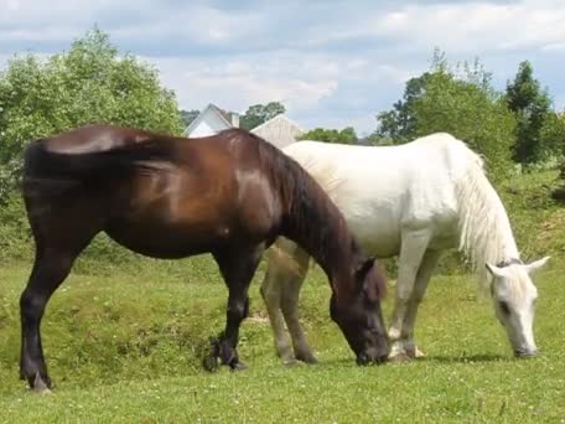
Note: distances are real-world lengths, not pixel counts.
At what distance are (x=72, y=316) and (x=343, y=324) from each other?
932 cm

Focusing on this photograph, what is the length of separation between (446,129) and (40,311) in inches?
994

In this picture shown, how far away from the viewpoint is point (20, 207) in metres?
32.6

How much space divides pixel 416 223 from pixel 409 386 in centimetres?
271

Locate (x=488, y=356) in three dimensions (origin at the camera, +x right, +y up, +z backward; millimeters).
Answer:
(2159, -1511, -10647)

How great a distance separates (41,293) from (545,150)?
38437mm

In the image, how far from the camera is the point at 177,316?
17.8 meters

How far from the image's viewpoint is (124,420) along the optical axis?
7.37 m

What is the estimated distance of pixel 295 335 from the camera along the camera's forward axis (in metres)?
11.1

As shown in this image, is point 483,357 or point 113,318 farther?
point 113,318

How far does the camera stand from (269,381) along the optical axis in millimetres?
8874

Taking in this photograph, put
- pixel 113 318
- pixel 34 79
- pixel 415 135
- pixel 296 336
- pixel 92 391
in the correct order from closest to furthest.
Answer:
pixel 92 391, pixel 296 336, pixel 113 318, pixel 415 135, pixel 34 79

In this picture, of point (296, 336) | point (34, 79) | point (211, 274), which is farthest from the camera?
point (34, 79)

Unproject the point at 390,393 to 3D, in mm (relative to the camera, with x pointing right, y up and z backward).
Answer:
(845, -1415, -7918)

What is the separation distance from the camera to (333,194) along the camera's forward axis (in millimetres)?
10969

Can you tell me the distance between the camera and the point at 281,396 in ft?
26.0

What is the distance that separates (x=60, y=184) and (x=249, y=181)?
5.94 feet

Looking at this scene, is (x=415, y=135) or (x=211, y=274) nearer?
(x=211, y=274)

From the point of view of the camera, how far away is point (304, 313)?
58.1 feet

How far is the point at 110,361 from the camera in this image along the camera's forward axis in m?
17.1

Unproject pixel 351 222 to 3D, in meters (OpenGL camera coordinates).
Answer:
(0.74, -0.11, -10.89)

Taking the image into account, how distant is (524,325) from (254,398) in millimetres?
3260

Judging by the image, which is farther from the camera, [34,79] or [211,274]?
[34,79]
